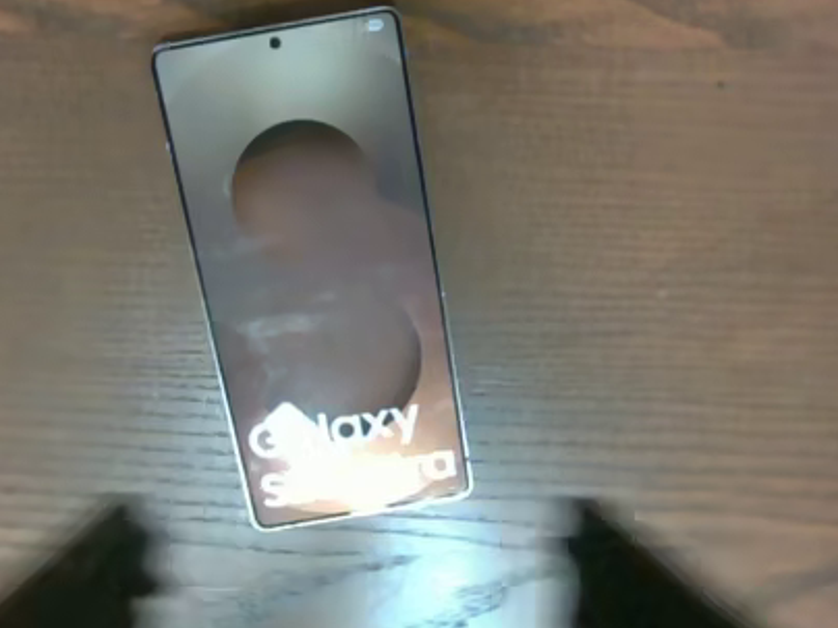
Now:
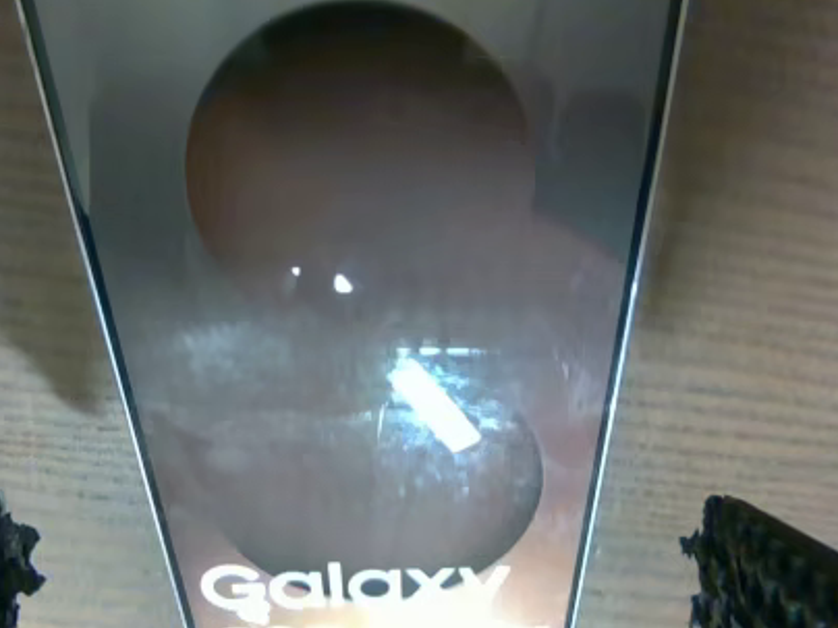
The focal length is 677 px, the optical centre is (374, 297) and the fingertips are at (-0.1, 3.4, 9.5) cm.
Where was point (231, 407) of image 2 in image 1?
[257, 314]
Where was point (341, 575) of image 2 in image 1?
[326, 422]
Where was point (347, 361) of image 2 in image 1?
[311, 283]
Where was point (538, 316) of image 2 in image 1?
[392, 247]
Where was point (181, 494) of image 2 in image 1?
[239, 379]
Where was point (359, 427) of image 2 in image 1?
[321, 320]
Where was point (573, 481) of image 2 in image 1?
[436, 339]
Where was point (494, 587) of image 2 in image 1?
[412, 421]
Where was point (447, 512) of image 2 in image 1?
[376, 375]
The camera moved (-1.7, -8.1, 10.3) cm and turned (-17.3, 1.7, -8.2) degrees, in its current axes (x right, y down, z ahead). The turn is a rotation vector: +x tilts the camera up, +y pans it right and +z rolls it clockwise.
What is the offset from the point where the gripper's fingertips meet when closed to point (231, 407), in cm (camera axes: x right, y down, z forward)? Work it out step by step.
Same point in image 1: (257, 314)
Lens distortion: small
Without the rotation = (257, 314) rotated by (17.3, -1.7, 8.2) degrees = (244, 85)
Parallax in y = 85 − 407 = -322 px
Pixels from centre = 85 − 297 = -212 px
Depth = (focal length × move down − pixels from centre × move ahead) / parallax = (677 × (-8.1) − (-212) × 10.3) / (-322) = (-5483.7 − (-2183.6)) / (-322) = -3300.1 / (-322) = 10.2 cm
Right of the camera = (x − centre x) × depth / focal length = (231 − 374) × 10.2 / 677 = -2.2 cm
Down from the camera = (y − centre y) × depth / focal length = (407 − 297) × 10.2 / 677 = 1.7 cm
From the fingertips = (right, down, depth) − fingertips = (-2.2, 1.7, 10.2) − (-0.1, 3.4, 9.5) = (-2.1, -1.7, 0.7) cm
Would closing now pinch that exact spot? maybe
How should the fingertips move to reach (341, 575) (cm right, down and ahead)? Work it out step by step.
Same point in image 1: (326, 422)
Lens distortion: small
Without the rotation = (326, 422) rotated by (17.3, -1.7, 8.2) degrees = (304, 207)
Parallax in y = 207 − 575 = -368 px
Pixels from centre = 207 − 297 = -90 px
Depth = (focal length × move down − pixels from centre × move ahead) / parallax = (677 × (-8.1) − (-90) × 10.3) / (-368) = (-5483.7 − (-927)) / (-368) = -4556.7 / (-368) = 12.4 cm
Right of the camera = (x − centre x) × depth / focal length = (341 − 374) × 12.4 / 677 = -0.6 cm
Down from the camera = (y − centre y) × depth / focal length = (575 − 297) × 12.4 / 677 = 5.1 cm
From the fingertips = (right, down, depth) − fingertips = (-0.6, 5.1, 12.4) − (-0.1, 3.4, 9.5) = (-0.5, 1.7, 2.9) cm
Would closing now pinch that exact spot? no
